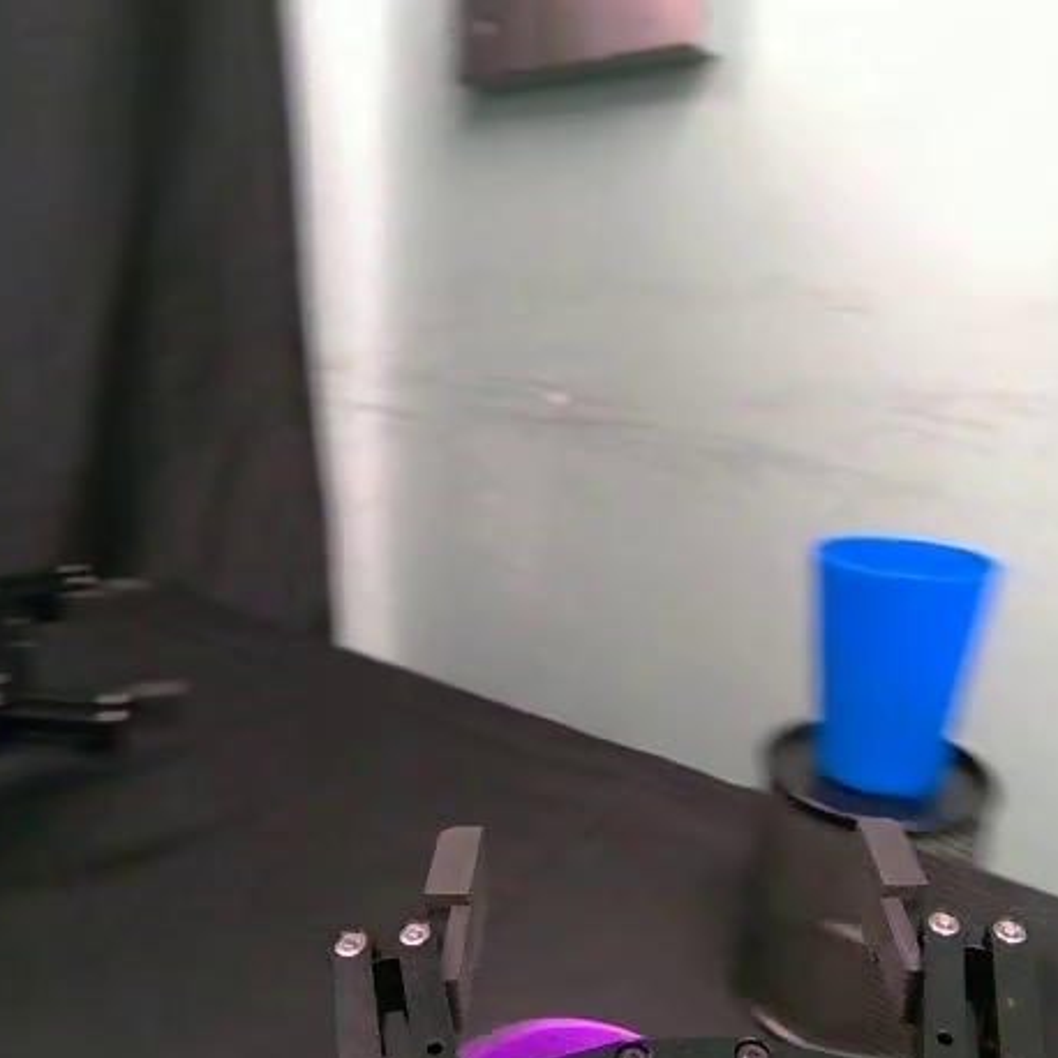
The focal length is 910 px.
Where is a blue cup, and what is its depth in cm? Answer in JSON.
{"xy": [897, 599], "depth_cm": 29.3}
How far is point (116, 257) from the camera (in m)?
0.80
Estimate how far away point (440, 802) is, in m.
0.48
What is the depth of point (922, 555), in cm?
34.4
